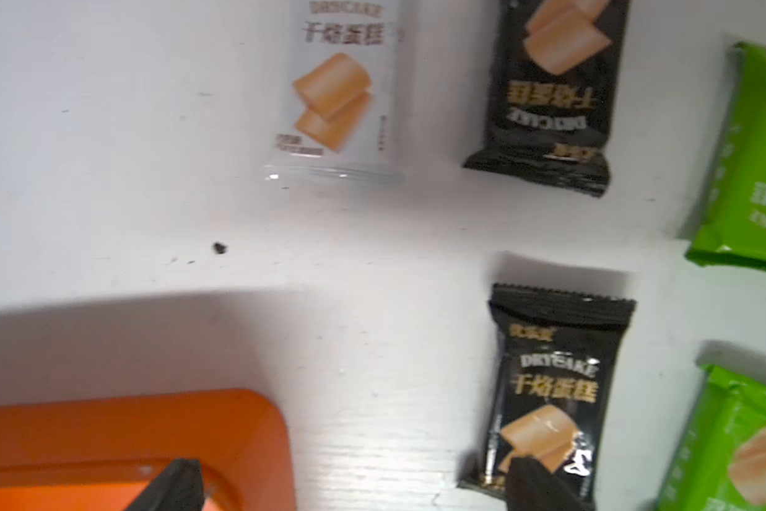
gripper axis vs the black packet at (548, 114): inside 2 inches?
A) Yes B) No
B

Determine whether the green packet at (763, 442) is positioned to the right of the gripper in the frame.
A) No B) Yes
B

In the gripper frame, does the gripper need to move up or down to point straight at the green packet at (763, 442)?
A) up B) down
B

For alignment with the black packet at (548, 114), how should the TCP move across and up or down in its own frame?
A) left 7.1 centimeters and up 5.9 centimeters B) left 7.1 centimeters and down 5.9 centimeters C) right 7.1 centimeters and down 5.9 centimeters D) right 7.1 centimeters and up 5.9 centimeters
D

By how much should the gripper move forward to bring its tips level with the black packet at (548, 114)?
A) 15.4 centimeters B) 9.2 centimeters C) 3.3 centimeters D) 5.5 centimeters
B

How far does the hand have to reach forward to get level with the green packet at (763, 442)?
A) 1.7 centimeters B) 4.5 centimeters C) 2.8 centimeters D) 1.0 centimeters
B

